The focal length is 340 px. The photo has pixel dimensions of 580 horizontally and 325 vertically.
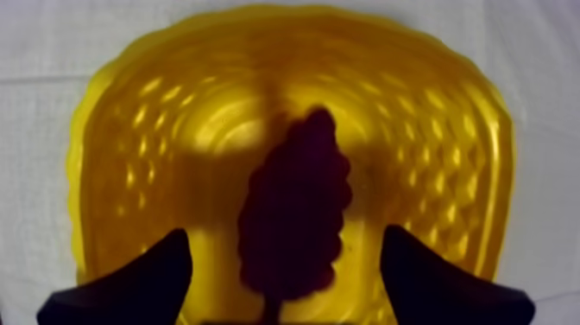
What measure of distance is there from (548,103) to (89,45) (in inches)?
14.41

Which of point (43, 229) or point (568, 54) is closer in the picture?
point (43, 229)

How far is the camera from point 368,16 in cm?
20.7

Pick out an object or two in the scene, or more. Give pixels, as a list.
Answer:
- yellow plastic lattice basket (155,112)

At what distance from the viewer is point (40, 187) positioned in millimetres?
197

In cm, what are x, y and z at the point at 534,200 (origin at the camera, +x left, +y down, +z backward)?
(-20.4, 3.1, -23.7)

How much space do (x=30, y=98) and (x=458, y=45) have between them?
32.1 centimetres

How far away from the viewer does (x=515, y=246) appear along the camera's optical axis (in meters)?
0.240

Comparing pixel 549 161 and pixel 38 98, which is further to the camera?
pixel 549 161

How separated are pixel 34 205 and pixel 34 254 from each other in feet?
0.140

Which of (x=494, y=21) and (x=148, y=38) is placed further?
(x=494, y=21)

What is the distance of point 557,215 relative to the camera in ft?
0.797

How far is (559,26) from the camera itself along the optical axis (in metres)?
0.223

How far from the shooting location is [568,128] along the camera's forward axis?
235 mm

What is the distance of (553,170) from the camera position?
0.778 feet

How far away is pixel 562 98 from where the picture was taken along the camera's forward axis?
23.1 centimetres

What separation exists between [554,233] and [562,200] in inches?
1.26

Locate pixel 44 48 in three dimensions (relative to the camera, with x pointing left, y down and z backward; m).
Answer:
(0.190, -0.086, -0.186)
